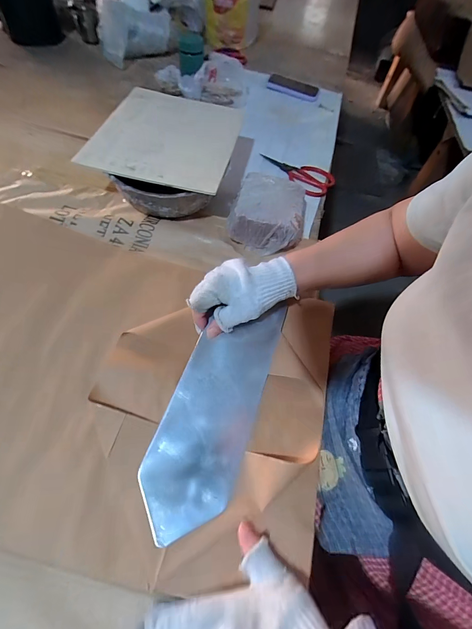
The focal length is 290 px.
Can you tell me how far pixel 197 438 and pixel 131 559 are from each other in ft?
0.388

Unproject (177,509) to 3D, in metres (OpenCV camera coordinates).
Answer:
(-0.058, 0.193, 0.290)

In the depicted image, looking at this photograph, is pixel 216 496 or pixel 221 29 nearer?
pixel 216 496

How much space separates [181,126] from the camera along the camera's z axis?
1.828 ft

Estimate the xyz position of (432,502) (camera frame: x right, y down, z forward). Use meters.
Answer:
(0.130, 0.124, 0.193)

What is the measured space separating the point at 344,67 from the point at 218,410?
1282 millimetres

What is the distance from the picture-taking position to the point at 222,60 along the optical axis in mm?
756

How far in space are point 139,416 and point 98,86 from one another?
2.905 feet

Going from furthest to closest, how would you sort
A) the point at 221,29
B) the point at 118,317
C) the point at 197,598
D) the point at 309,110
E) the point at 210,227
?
the point at 221,29, the point at 309,110, the point at 210,227, the point at 118,317, the point at 197,598

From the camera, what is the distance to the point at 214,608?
25.0 centimetres

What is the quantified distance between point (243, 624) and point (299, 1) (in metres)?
1.899

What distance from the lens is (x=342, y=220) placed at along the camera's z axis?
1848 mm

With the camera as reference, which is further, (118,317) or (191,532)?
(118,317)

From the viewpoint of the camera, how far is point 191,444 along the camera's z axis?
1.061ft

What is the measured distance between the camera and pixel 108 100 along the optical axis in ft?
2.531

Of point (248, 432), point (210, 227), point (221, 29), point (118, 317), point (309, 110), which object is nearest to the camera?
point (248, 432)

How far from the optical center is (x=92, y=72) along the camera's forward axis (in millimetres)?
809

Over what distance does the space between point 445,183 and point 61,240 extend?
1.604ft

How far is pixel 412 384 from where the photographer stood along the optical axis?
21.9 cm

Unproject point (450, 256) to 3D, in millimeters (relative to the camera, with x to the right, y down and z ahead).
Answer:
(175, -47, 238)

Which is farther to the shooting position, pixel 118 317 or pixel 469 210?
pixel 118 317

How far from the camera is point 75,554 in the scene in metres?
0.268

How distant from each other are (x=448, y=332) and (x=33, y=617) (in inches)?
16.79
